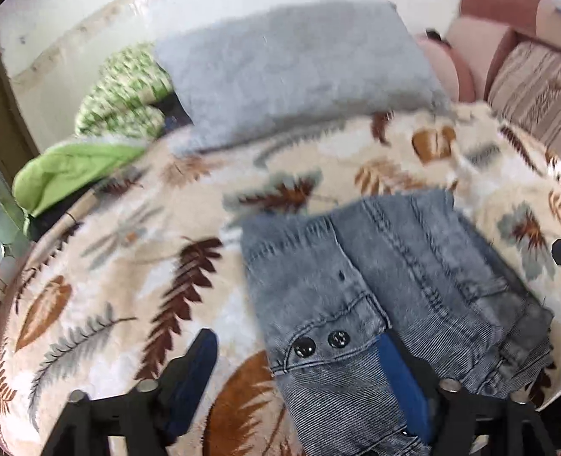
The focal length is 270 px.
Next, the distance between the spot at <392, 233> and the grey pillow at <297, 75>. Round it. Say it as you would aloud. Forty-four centimetres.
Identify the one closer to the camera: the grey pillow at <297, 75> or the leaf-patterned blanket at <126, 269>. The leaf-patterned blanket.
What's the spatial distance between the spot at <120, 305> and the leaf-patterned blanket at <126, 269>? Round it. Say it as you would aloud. Five centimetres.
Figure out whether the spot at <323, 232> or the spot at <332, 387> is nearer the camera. The spot at <332, 387>.
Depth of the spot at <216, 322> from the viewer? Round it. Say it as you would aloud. Twenty-three centimetres.
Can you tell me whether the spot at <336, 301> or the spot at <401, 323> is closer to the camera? The spot at <401, 323>.
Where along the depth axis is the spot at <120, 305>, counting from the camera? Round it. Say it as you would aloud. Twenty-five centimetres.
